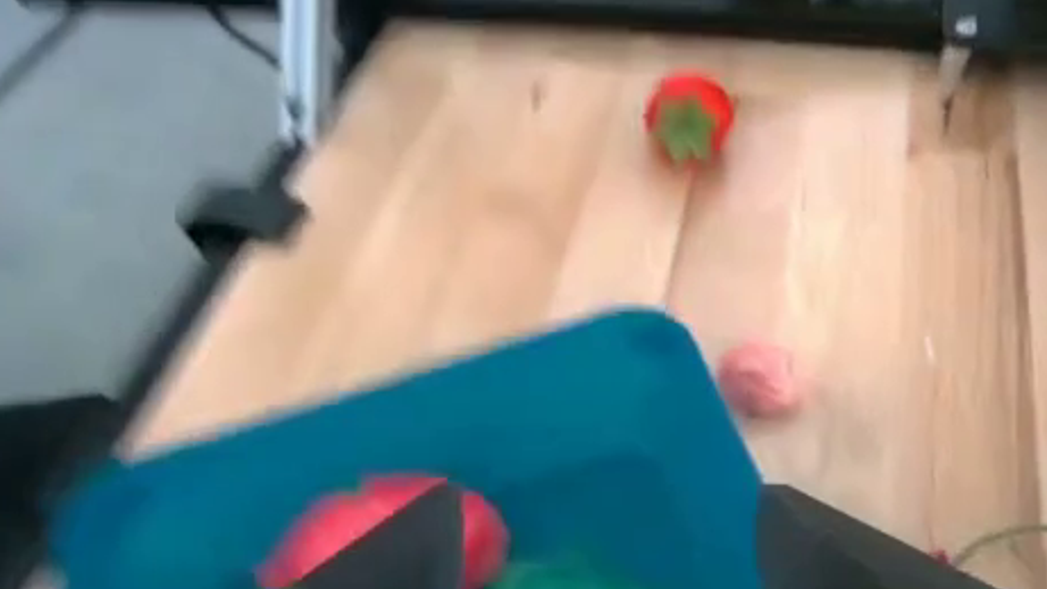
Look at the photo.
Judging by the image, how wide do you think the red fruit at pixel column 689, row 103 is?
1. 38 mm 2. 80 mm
1.
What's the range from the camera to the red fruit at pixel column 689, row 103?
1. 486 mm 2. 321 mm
2.
